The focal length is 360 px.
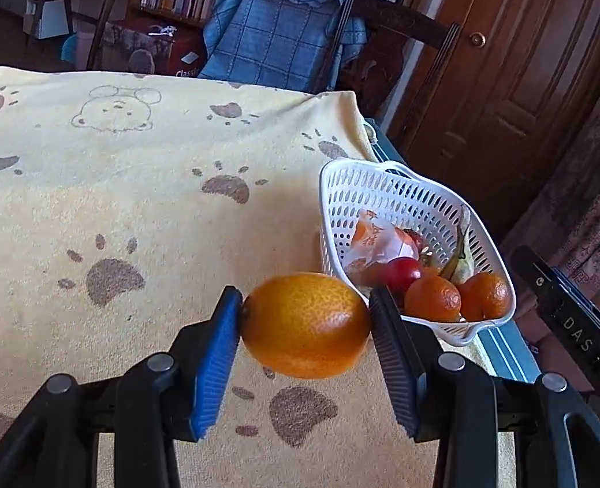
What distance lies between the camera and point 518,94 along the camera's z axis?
1.20 m

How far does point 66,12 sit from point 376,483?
3412mm

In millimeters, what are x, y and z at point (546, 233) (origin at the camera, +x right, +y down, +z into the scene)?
(946, -13, 1131)

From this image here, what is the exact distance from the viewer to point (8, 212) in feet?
0.72

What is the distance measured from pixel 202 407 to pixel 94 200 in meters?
0.26

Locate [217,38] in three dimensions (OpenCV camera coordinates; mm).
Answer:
(-342, -828, 1247)

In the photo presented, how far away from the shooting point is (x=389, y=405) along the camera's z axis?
9.08 inches

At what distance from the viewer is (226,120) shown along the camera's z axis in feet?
1.39

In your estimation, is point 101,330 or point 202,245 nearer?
point 101,330

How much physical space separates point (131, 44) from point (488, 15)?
1.59 meters

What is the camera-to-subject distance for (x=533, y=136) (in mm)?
1251

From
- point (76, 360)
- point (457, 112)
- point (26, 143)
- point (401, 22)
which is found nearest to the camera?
point (76, 360)

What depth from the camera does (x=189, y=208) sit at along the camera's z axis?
0.30 metres

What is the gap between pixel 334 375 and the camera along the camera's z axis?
0.11m

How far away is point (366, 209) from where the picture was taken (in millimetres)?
332

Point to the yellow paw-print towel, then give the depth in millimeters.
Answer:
[78, 198], 260 millimeters

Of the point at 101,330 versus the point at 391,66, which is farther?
the point at 391,66

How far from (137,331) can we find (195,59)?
1.52 metres

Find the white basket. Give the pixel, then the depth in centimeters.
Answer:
(367, 175), 31.2 centimeters
